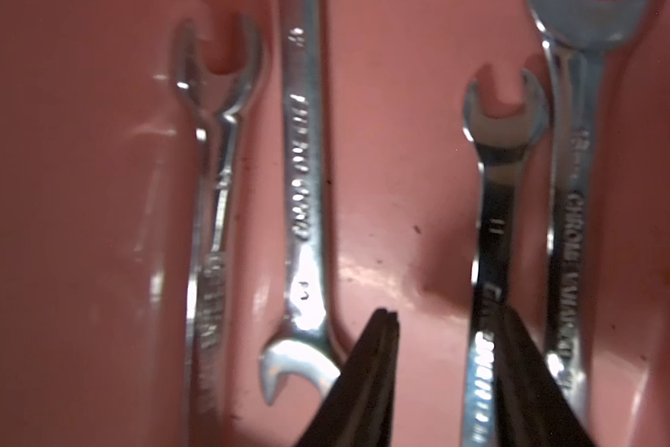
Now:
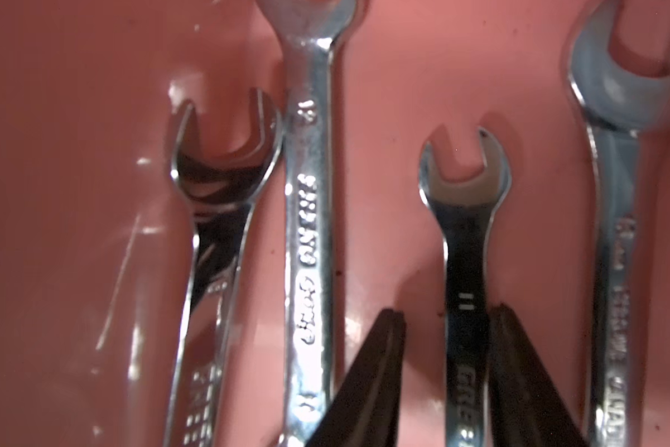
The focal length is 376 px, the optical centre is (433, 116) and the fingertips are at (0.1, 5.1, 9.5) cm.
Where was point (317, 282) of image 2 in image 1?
[310, 187]
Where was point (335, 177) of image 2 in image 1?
[324, 96]
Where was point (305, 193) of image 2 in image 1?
[298, 110]
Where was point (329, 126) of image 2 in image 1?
[318, 51]
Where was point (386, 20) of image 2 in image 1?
out of view
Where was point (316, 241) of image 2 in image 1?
[308, 152]
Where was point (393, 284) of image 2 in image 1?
[381, 191]
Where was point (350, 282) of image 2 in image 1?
[339, 189]
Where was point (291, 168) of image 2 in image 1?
[285, 88]
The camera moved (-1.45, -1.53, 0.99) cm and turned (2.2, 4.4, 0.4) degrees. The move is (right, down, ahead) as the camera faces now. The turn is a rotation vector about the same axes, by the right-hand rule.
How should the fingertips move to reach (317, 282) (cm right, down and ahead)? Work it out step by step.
Match in image 1: (310, 187)
Lens distortion: small
Corrected for the turn = (310, 187) rotated by (-2.2, -4.4, -0.4) degrees = (277, 205)
Parallax in y = 205 - 282 = -77 px
Pixels from centre = 205 - 116 = 89 px
Depth = (focal length * move down - pixels from centre * move ahead) / parallax = (376 * (-1.53) - 89 * 0.99) / (-77) = (-575.28 - 88.11) / (-77) = -663.39 / (-77) = 8.6 cm
Right of the camera: about -2.7 cm
Down from the camera: about 3.5 cm
Offset = (right, down, depth) - fingertips = (-2.7, 3.5, 8.6) - (0.1, 5.1, 9.5) = (-2.8, -1.6, -0.9) cm
Between the fingers? maybe
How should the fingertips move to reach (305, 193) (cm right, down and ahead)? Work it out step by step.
Match in image 1: (298, 110)
Lens distortion: small
Corrected for the turn = (298, 110) rotated by (-2.2, -4.4, -0.4) degrees = (264, 126)
Parallax in y = 126 - 193 = -67 px
Pixels from centre = 126 - 116 = 10 px
Depth = (focal length * move down - pixels from centre * move ahead) / parallax = (376 * (-1.53) - 10 * 0.99) / (-67) = (-575.28 - 9.9) / (-67) = -585.18 / (-67) = 8.7 cm
Right of the camera = (x - centre x) * depth / focal length = (305 - 433) * 8.7 / 376 = -3.0 cm
Down from the camera = (y - centre y) * depth / focal length = (193 - 116) * 8.7 / 376 = 1.8 cm
Offset = (right, down, depth) - fingertips = (-3.0, 1.8, 8.7) - (0.1, 5.1, 9.5) = (-3.1, -3.3, -0.8) cm
Between the fingers? no
